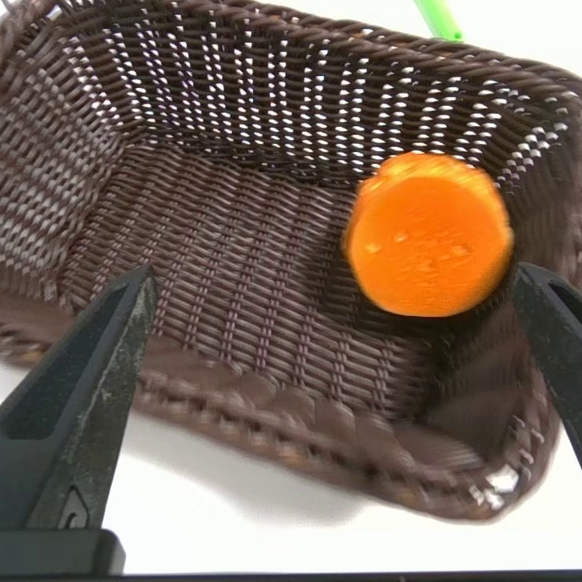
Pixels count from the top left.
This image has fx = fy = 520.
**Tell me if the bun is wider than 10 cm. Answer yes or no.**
no

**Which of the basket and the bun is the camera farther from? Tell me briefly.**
The basket sits farther back.

